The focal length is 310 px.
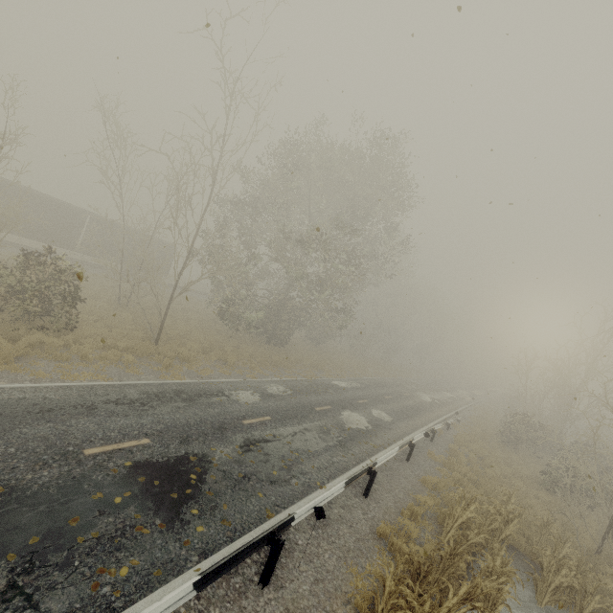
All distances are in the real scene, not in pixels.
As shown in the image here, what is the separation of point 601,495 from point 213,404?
13727 mm

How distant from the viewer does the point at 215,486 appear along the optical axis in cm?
752

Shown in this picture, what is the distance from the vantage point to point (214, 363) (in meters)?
17.2

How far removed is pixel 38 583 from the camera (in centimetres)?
435

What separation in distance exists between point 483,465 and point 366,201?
18165 millimetres

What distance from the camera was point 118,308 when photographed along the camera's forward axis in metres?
20.7

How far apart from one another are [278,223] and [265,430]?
14164mm

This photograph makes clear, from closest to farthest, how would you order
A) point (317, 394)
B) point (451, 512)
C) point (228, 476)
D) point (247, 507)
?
point (247, 507) < point (228, 476) < point (451, 512) < point (317, 394)

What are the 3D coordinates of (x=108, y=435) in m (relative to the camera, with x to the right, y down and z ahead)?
(-5.03, 3.28, 7.80)

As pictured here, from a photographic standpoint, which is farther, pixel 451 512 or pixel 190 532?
pixel 451 512

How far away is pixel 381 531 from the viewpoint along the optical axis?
27.6 ft

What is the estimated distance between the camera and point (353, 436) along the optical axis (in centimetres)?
1391

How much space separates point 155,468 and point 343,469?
20.6 feet

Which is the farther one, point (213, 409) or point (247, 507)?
point (213, 409)

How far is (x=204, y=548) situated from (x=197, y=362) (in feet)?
37.0

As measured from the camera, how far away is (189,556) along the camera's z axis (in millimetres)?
5602

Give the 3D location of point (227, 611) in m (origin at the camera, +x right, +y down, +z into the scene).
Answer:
(-1.32, 5.10, 5.12)

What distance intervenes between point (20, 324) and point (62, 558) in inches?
419

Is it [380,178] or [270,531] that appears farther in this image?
[380,178]

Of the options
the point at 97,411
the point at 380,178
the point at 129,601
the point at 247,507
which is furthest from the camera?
the point at 380,178

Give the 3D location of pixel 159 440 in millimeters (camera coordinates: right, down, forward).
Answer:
(-4010, 3644, 8359)

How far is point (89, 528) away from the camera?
5359 mm
